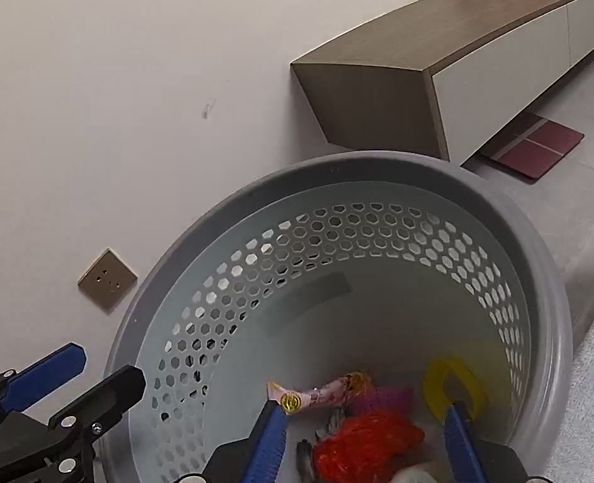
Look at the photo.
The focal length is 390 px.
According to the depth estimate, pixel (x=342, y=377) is 37 cm from the camera.
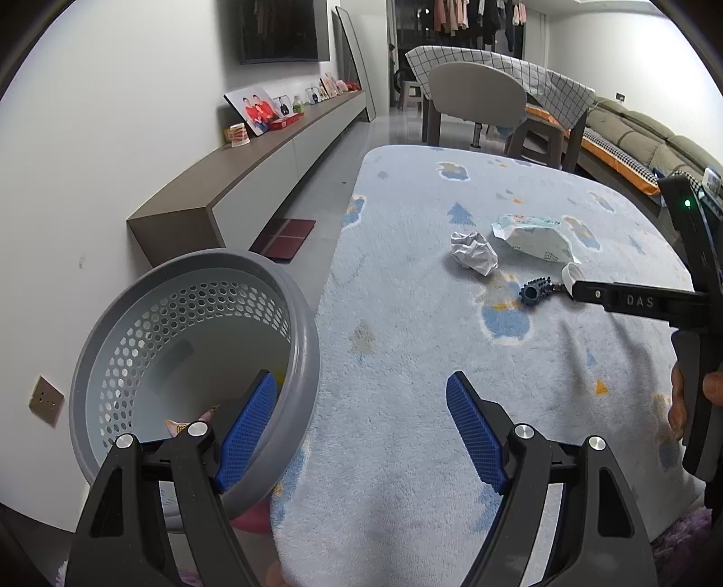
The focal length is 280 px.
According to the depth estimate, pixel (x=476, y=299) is 23 cm from the camera.
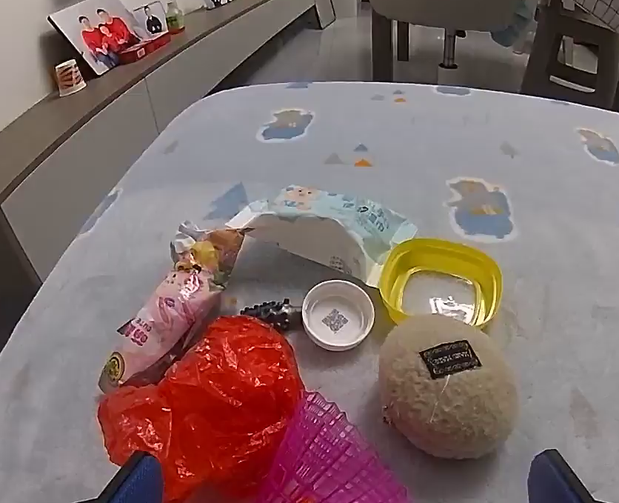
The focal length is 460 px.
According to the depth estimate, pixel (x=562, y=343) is 24 cm from the camera.
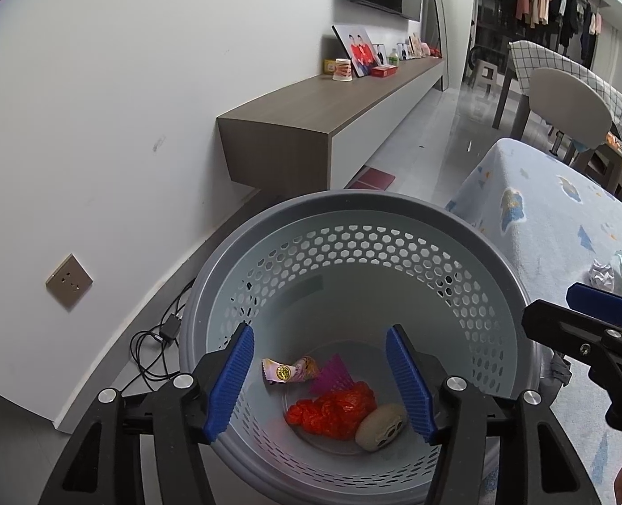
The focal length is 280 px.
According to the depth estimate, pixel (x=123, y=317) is 56 cm from the camera.
